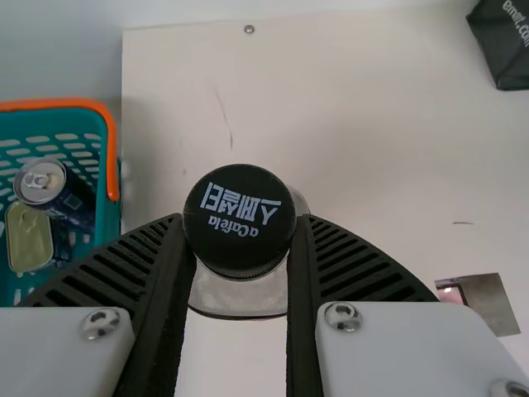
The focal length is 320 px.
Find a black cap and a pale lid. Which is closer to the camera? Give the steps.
Black cap: pixel (240, 221), depth ~ 10.9 cm
Pale lid: pixel (29, 238), depth ~ 41.9 cm
Comparison: 10.9 < 41.9
Closer: black cap
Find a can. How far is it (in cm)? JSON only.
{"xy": [43, 182], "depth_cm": 34.0}
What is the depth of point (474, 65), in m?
0.43
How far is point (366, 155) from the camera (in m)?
0.38
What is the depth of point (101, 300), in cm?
8.2
